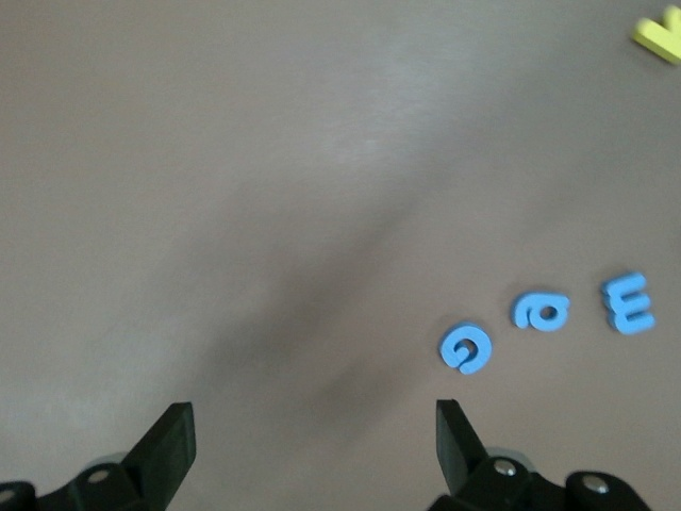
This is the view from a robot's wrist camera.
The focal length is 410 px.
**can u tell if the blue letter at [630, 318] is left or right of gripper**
Right

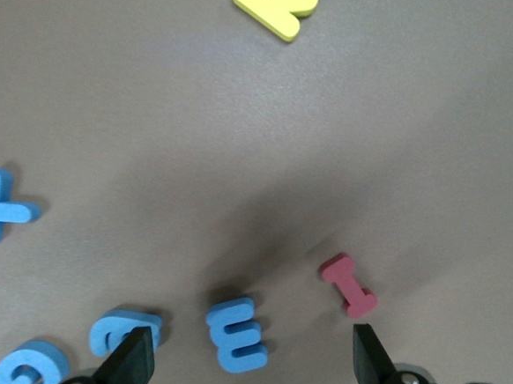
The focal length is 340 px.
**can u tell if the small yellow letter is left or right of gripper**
Right

